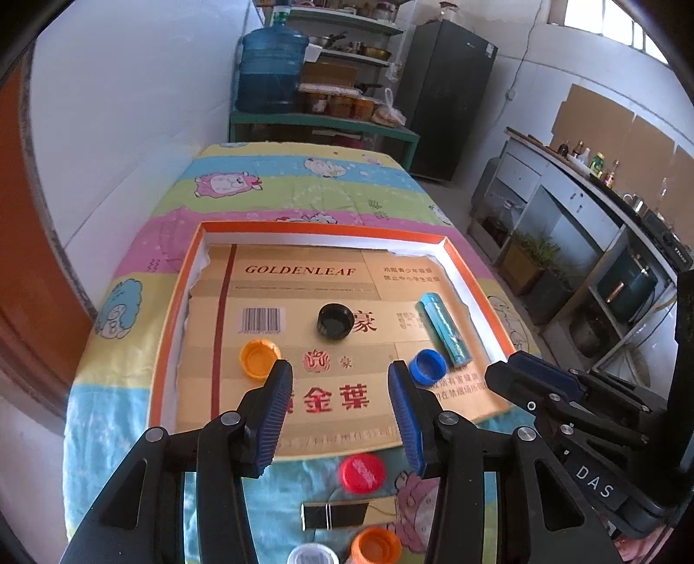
Operator: Order pixel <483, 194> and pixel <123, 204> by distance to the camera: which is closest? Use a full sentence.
Robot: Pixel <483, 194> and pixel <123, 204> differ in depth, and the closer of them is pixel <123, 204>.
Operator: Guess how far pixel <495, 109> is from the lens. Use a full sentence.
Robot: The depth of pixel <495, 109> is 1581 mm.
Operator: camera-to-pixel <389, 122> minus camera-to-pixel <195, 351>? Use a full sentence.
Robot: The camera's distance to pixel <389, 122> is greater than its distance to pixel <195, 351> by 798 mm.
Operator: Using depth, how far is pixel <123, 204> from pixel <495, 109>? Use a full sentence.
Robot: A straight line from pixel <123, 204> to pixel <495, 109> would be 2558 mm long.
Operator: Am I right that pixel <564, 336> is closer to the camera than pixel <463, 146>, or not? (Y/N)
Robot: Y
Operator: how far between pixel <483, 194> and pixel <564, 336>
Tell me briefly.
Robot: Straight-line distance, pixel <483, 194> to pixel <564, 336>: 1066 mm.
